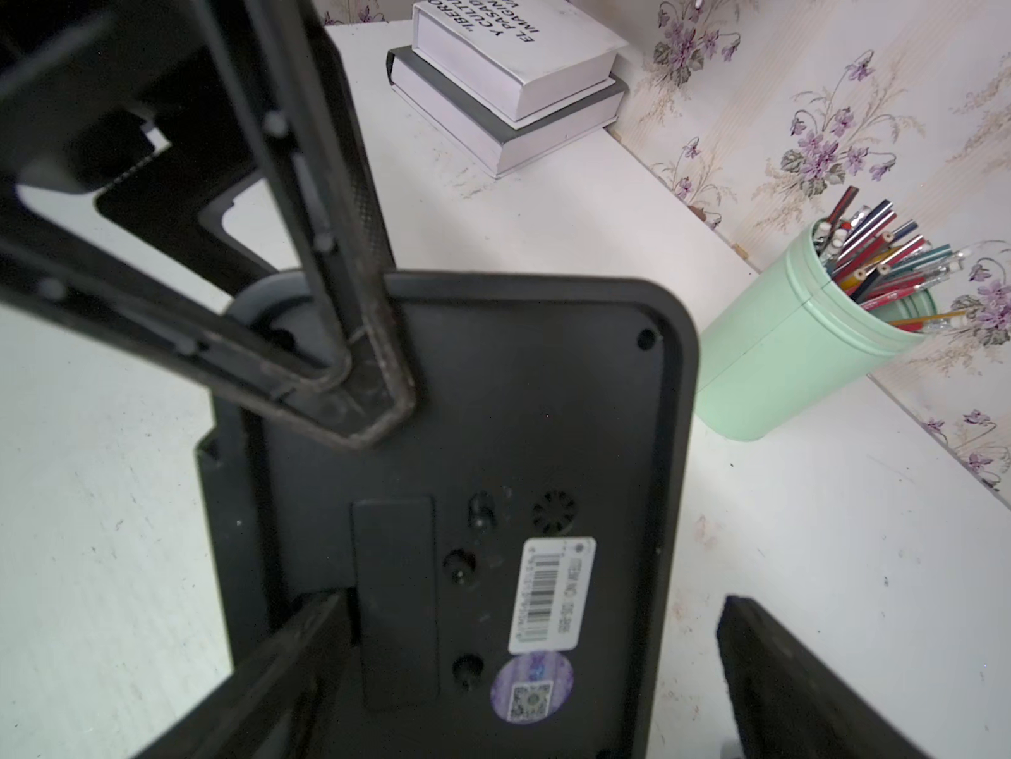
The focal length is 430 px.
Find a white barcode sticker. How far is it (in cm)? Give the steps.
Location: (558, 560)
Edge pixels: (543, 650), (560, 537)
Size in pixels = sqrt((560 - 543)^2 + (650 - 537)^2) = 114 px
Physical size: about 2.9 cm
Distance from the camera = focal length * physical size / size in pixels = 430 * 2.9 / 114 = 10.9 cm
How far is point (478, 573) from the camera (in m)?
0.096
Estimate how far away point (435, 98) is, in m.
0.465
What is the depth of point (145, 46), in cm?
5.5
